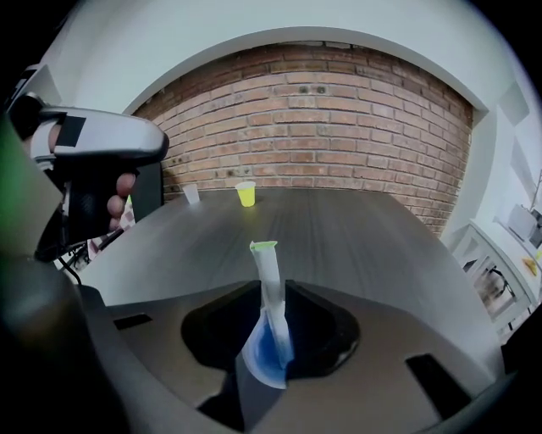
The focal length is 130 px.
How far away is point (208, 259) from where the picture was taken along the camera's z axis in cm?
26.2

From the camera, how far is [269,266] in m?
0.104

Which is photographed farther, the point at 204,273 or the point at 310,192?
the point at 310,192

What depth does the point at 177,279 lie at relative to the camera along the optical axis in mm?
216

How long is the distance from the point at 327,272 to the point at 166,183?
1065 millimetres

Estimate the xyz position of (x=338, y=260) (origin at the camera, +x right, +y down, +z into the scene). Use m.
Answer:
(0.135, 0.087, 0.232)

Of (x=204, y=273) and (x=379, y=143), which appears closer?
(x=204, y=273)

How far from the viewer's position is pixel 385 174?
1.545 ft

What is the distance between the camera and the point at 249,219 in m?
0.391

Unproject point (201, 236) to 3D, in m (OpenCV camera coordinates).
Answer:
(-0.197, 0.055, 0.335)

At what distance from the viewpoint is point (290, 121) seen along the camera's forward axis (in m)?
0.462

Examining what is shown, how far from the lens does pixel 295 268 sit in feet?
0.758

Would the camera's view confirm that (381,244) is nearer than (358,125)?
Yes

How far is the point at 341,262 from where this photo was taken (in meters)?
0.228

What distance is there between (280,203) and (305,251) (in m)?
0.242

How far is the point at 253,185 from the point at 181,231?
0.290 meters

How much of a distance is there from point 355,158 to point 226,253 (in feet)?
2.026

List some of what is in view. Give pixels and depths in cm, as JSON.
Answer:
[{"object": "brick wall", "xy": [305, 110], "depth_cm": 42.7}, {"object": "straw", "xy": [268, 284], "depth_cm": 10.4}]
